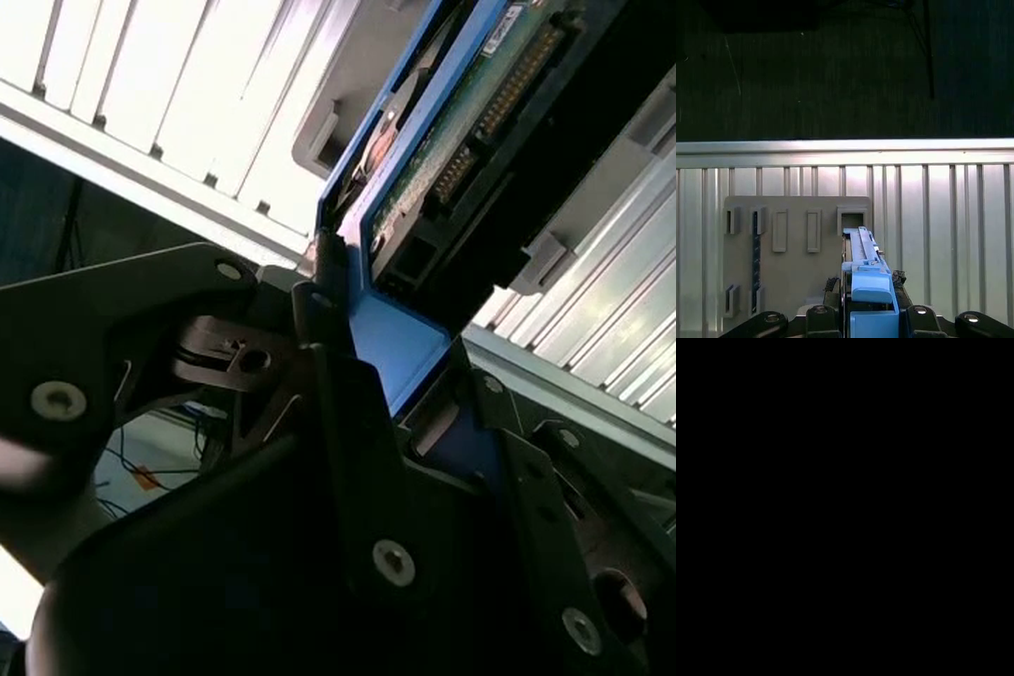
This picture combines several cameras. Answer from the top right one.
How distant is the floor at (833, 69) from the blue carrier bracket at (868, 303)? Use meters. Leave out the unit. 1.2
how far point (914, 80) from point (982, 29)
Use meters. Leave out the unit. 0.4
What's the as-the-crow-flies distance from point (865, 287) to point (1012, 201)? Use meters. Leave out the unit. 0.4
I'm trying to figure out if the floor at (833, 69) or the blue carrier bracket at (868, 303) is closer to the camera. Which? blue carrier bracket
